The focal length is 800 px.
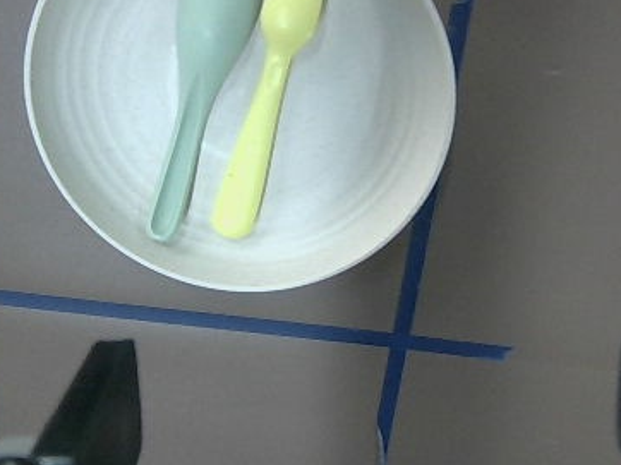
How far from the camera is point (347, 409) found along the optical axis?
48.0 centimetres

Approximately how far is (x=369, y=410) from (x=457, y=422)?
0.052 metres

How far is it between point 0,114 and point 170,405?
0.195 m

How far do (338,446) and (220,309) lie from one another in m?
0.116

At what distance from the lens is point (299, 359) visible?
466 millimetres

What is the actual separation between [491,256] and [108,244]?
20.5cm

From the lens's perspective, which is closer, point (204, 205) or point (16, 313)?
point (204, 205)

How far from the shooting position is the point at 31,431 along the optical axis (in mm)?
493

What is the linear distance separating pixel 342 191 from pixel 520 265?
0.106m

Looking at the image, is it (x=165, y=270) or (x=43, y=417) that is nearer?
(x=165, y=270)

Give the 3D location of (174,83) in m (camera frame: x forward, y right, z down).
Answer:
(0.391, -0.067, -0.073)

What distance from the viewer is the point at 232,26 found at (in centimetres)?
36.6

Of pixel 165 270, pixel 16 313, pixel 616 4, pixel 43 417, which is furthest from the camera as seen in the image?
pixel 43 417

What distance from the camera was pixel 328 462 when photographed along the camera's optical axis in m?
0.499

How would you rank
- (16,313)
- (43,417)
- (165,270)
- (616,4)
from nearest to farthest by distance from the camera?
(616,4), (165,270), (16,313), (43,417)

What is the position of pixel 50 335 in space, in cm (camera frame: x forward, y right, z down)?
(46.1, -14.7, 5.8)

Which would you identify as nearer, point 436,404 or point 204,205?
point 204,205

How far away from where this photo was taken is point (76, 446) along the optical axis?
0.371 feet

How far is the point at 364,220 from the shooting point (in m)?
0.410

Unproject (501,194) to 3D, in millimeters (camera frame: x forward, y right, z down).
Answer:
(415, 99, -20)

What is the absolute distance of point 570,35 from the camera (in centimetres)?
37.5

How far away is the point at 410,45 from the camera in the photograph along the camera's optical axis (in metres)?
0.380

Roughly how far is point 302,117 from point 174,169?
0.228 ft
